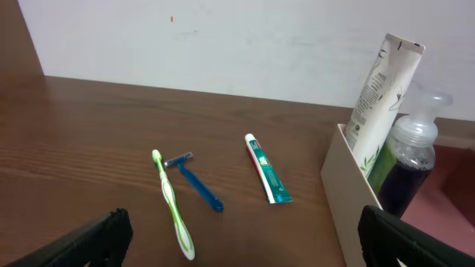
lateral correction for the toothbrush at pixel column 172, row 208: left 0.08 m
the toothbrush at pixel column 172, row 208 ahead of fingertips along the approach axis: 0.15 m
